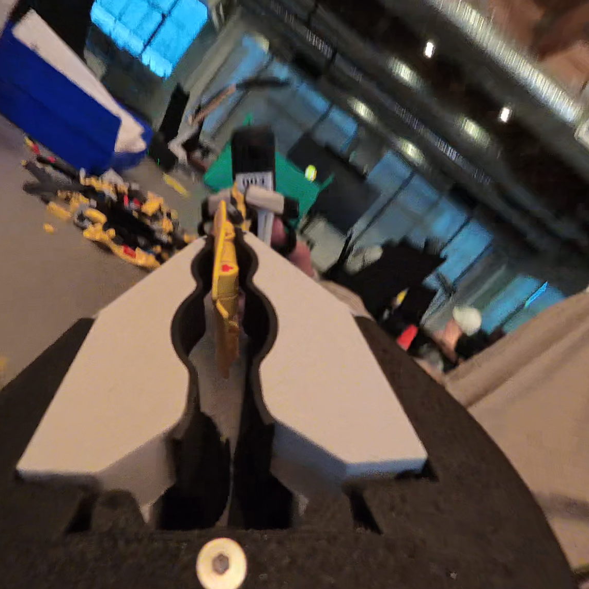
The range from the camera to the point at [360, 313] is 58.5 cm.
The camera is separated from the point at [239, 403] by 35.9 cm.
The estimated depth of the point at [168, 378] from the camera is 7.7 cm.
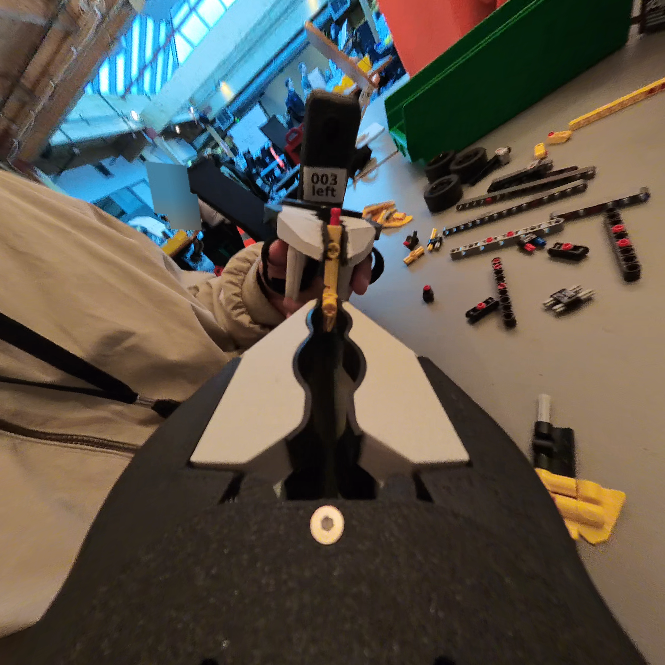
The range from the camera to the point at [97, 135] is 467.2 cm.
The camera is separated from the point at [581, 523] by 11.6 cm.
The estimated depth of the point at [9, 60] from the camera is 334.4 cm.
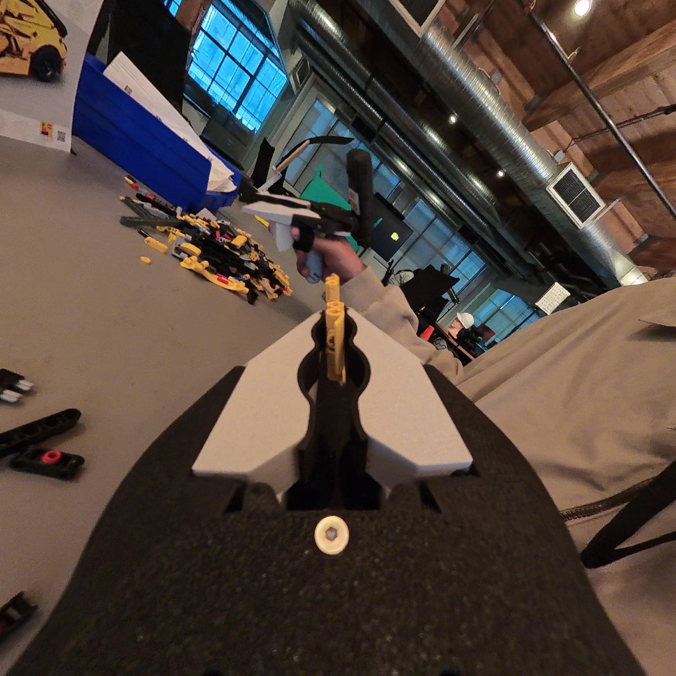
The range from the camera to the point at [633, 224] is 366.4 cm.
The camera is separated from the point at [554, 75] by 296.1 cm.
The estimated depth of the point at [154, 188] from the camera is 49.3 cm.
